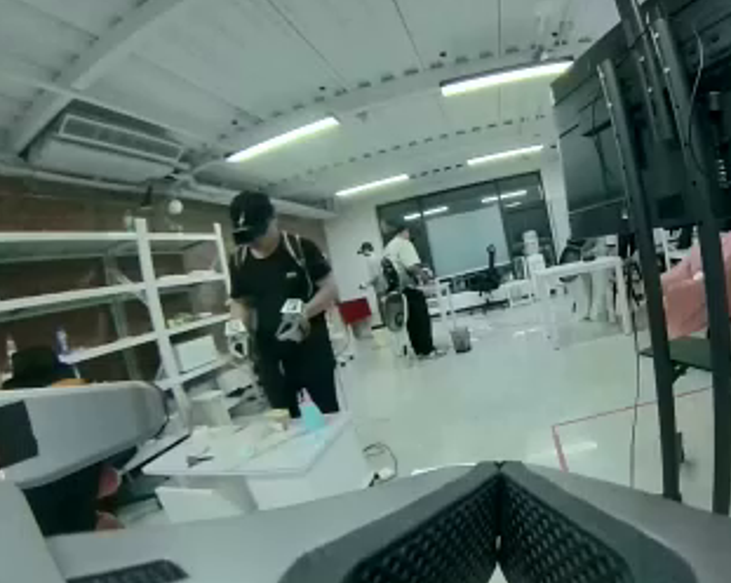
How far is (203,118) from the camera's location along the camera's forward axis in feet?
11.167

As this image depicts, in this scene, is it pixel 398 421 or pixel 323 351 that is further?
pixel 398 421

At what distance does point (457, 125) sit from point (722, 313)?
15.562 feet

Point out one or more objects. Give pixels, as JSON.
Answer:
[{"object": "stand", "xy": [673, 262]}]

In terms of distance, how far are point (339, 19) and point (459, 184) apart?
351.5 centimetres

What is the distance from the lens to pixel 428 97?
3717mm

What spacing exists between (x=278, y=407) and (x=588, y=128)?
1.884 metres

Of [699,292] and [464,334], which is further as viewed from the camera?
[464,334]

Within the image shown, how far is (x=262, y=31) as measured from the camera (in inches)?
92.67

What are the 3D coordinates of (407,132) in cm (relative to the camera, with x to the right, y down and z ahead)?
(48.0, -217.1, 468.3)

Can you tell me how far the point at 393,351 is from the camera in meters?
5.056

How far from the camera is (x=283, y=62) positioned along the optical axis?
277.4cm

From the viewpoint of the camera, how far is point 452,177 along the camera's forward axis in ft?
17.663

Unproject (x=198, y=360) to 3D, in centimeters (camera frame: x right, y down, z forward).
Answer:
(-165.7, 65.8, 360.1)

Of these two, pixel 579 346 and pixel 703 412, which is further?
pixel 579 346

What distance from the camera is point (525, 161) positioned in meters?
4.916

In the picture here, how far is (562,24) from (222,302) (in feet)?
14.584

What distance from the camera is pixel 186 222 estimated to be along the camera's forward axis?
443.1 cm
